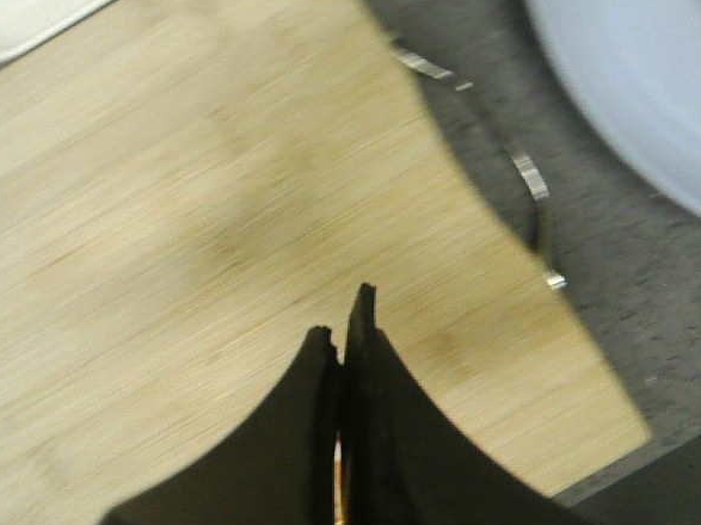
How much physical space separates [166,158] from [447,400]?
136 mm

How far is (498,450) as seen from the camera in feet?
0.718

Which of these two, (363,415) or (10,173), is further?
(10,173)

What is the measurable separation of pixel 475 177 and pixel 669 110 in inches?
3.01

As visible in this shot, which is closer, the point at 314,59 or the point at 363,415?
the point at 363,415

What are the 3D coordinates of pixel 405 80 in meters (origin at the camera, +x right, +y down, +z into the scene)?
(0.020, -0.067, 0.212)

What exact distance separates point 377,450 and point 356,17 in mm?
174

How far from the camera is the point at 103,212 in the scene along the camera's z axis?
0.708 feet

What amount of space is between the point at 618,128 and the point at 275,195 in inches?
5.09

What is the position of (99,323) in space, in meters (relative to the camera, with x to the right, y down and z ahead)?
(-0.092, 0.022, 0.218)

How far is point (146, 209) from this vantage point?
8.50 inches

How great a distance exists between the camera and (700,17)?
22.3cm

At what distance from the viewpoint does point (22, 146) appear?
215 mm

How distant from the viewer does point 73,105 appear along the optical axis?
21.4 cm

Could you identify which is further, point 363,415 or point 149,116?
point 149,116

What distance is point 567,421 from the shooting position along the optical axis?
219 mm

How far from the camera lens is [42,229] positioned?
21.6cm

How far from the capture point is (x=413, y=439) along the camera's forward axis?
0.260ft

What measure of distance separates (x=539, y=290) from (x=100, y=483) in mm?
175

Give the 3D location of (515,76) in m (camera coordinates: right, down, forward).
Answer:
(0.064, -0.072, 0.226)

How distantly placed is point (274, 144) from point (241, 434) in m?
0.150
